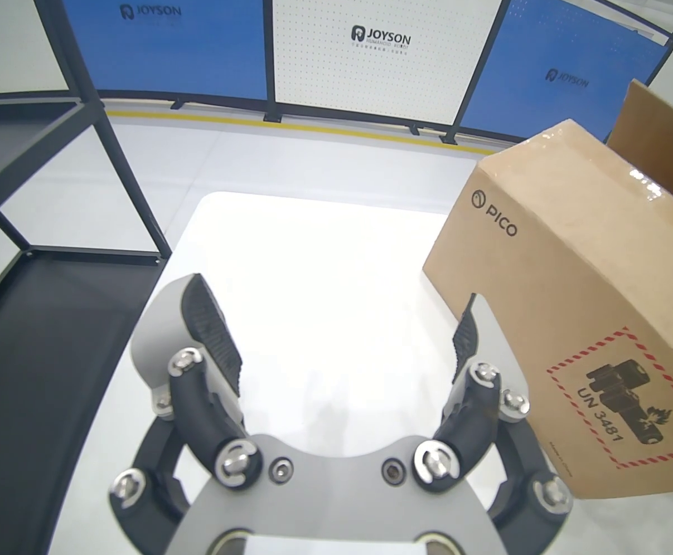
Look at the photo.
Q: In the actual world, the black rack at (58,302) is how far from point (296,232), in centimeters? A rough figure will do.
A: Roughly 58 centimeters.
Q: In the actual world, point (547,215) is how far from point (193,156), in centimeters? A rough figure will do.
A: Roughly 189 centimeters.
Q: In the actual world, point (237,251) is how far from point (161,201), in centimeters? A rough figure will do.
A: Roughly 126 centimeters.
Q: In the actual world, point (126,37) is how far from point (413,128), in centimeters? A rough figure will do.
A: Roughly 217 centimeters.
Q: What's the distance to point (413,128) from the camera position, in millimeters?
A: Roughly 2198 millimeters.
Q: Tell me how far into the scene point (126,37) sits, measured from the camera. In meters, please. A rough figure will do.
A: Roughly 1.68 meters.
